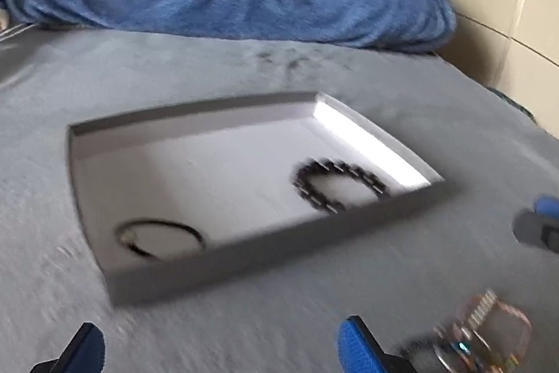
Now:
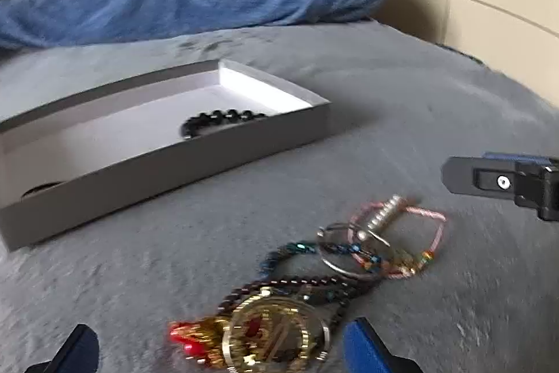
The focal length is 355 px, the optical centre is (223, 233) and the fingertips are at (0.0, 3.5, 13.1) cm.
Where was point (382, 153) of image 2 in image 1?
[472, 233]
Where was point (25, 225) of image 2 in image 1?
[141, 289]
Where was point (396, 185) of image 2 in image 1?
[487, 274]
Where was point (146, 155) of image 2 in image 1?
[284, 230]
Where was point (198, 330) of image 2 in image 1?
out of view
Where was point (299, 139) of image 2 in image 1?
[410, 212]
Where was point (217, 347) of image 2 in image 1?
out of view
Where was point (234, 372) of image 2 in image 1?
out of view
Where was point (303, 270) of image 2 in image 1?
[423, 368]
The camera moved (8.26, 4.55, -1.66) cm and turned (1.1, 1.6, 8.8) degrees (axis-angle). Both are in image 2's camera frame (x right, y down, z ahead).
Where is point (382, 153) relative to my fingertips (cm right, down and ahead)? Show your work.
In image 1: (472, 233)
Lens distortion: too large to triangulate
Depth ~ 29.8 cm
Right of the camera ~ 14.7 cm
Down from the camera ~ -7.3 cm
From the fingertips = (right, down, depth) - fingertips = (14.7, -7.3, 29.8) - (0.0, 3.5, 13.1) = (14.7, -10.8, 16.7) cm
Would closing now pinch that exact spot? no
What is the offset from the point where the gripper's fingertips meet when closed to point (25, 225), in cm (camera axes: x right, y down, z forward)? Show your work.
In image 1: (141, 289)
Lens distortion: too large to triangulate
Depth ~ 20.4 cm
Right of the camera ~ -12.8 cm
Down from the camera ~ -0.5 cm
From the fingertips = (right, down, depth) - fingertips = (-12.8, -0.5, 20.4) - (0.0, 3.5, 13.1) = (-12.8, -4.0, 7.3) cm
Would closing now pinch that exact spot? no
